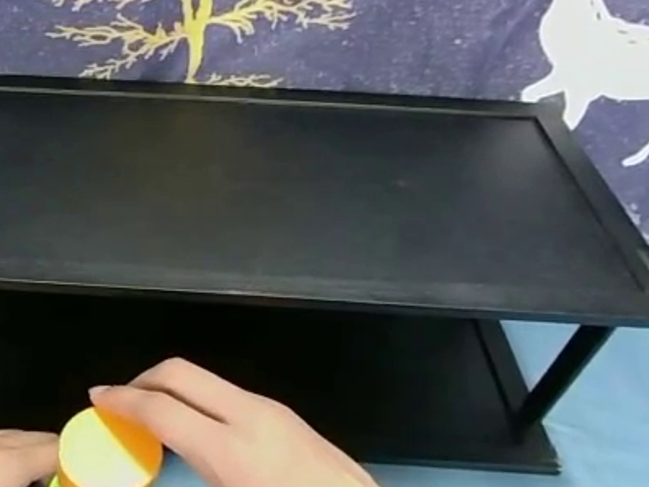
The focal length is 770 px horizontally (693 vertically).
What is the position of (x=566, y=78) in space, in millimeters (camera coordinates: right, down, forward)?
(179, -142, 631)

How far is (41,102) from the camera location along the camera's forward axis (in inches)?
20.65

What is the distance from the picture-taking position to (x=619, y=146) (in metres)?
0.68

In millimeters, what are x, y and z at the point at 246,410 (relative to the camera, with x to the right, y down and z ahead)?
(-38, 87, 372)

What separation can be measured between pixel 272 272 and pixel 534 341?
12.16 inches

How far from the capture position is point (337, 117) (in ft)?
1.92

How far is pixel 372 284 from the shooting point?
1.451ft

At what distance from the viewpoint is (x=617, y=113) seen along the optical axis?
65.7 centimetres

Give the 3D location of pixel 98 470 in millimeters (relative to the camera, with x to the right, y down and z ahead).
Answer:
(-112, 127, 381)

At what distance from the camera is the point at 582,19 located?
0.60 meters

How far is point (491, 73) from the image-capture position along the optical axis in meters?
0.61

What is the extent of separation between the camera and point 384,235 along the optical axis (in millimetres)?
481

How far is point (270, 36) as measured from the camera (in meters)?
0.54
